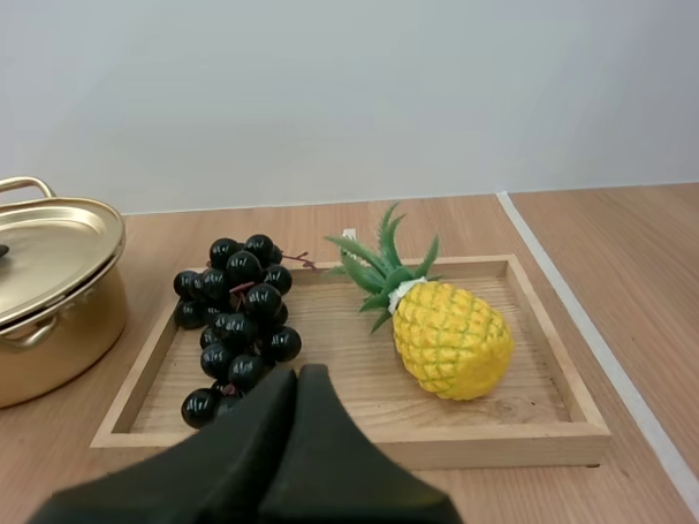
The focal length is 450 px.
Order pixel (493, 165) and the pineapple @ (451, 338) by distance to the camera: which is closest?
The pineapple @ (451, 338) is in front.
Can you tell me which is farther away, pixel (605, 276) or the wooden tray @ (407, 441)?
Pixel (605, 276) lies farther out.
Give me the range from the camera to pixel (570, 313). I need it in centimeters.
32.2 cm, roughly.
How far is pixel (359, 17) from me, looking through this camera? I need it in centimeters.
About 38.7 cm from the camera.
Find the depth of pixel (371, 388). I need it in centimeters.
The depth is 26.8 cm.
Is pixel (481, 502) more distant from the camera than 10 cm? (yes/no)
yes
